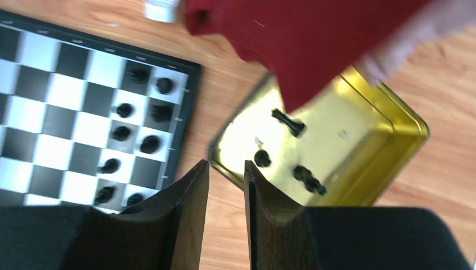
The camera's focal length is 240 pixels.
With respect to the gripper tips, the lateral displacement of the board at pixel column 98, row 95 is 135 mm left.
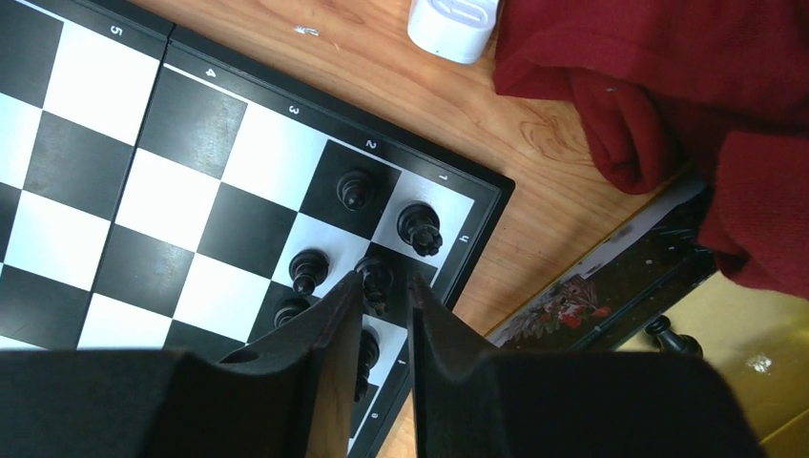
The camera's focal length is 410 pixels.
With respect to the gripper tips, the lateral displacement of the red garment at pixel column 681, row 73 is 91 mm right.
